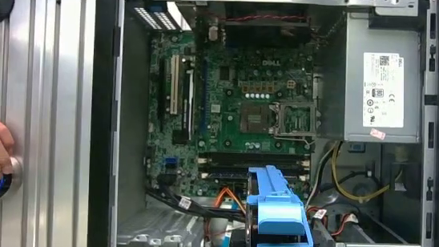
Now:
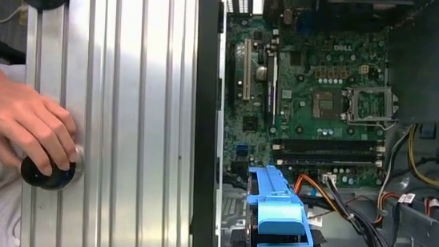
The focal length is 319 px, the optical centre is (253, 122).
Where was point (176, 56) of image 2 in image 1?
hidden
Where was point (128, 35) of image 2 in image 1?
[66, 51]
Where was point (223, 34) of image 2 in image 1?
[119, 57]
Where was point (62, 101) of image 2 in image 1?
[3, 115]
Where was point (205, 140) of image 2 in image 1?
[100, 160]
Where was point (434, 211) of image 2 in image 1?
[348, 226]
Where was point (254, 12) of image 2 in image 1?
[183, 28]
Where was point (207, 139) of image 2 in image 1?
[102, 158]
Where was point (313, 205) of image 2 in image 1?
[232, 219]
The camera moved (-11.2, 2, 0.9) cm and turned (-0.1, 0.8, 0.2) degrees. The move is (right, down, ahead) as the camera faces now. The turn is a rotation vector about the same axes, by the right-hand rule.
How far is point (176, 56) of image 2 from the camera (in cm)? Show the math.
In image 1: hidden, so can't triangulate
Estimated depth ≈ 48.0 cm
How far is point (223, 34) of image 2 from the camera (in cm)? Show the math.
In image 1: (119, 57)
Lens distortion: small
Corrected for the turn = (119, 57) rotated by (0.1, -0.8, -0.2) degrees = (113, 57)
Shift in x = 113 - 223 = -110 px
Pixels from centre = 113 - 253 = -140 px
Depth = (focal length * move right - pixels from centre * move ahead) / shift = (319 * (-11.2) - (-140) * 0.9) / (-110) = (-3572.8 - (-126)) / (-110) = -3446.8 / (-110) = 31.3 cm
